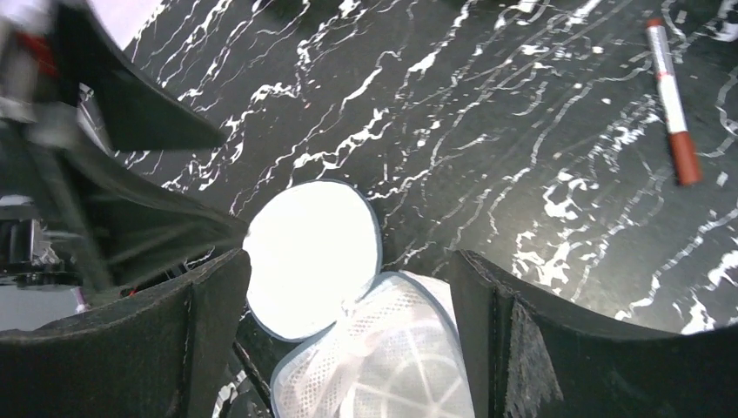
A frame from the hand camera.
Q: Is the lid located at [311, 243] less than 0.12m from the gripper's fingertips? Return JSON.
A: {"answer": false}
